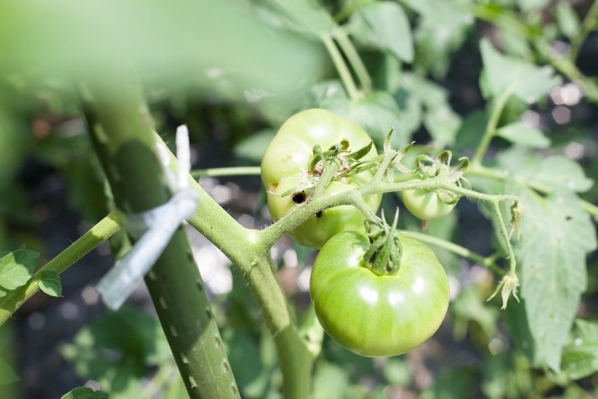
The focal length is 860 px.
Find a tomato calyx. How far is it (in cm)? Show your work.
Location: (329, 169)
Edge pixels: (274, 195), (372, 145)
Size in the image = sqrt((372 - 274)**2 + (195 - 145)**2) = 110 px
Actual size ~ 5.5 cm
Distance from the camera = focal length * actual size / size in the image = 860 * 5.5 / 110 = 43.0 cm
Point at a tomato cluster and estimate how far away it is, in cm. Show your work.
Location: (347, 243)
Edge pixels: (288, 120), (410, 348)
Size in the image = sqrt((410 - 288)**2 + (348 - 120)**2) = 259 px
Actual size ~ 12.4 cm
Distance from the camera = focal length * actual size / size in the image = 860 * 12.4 / 259 = 41.2 cm
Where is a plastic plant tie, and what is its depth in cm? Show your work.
Location: (151, 229)
Edge pixels: (110, 308), (188, 131)
Size in the image = sqrt((188 - 110)**2 + (308 - 131)**2) = 193 px
Actual size ~ 7.7 cm
Distance from the camera = focal length * actual size / size in the image = 860 * 7.7 / 193 = 34.3 cm
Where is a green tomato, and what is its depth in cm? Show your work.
Location: (296, 166)
Edge pixels: (306, 110), (321, 246)
Size in the image = sqrt((321 - 306)**2 + (246 - 110)**2) = 137 px
Actual size ~ 7.1 cm
Distance from the camera = focal length * actual size / size in the image = 860 * 7.1 / 137 = 44.6 cm
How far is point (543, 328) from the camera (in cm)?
53.9
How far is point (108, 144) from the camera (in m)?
0.334
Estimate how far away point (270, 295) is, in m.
0.439
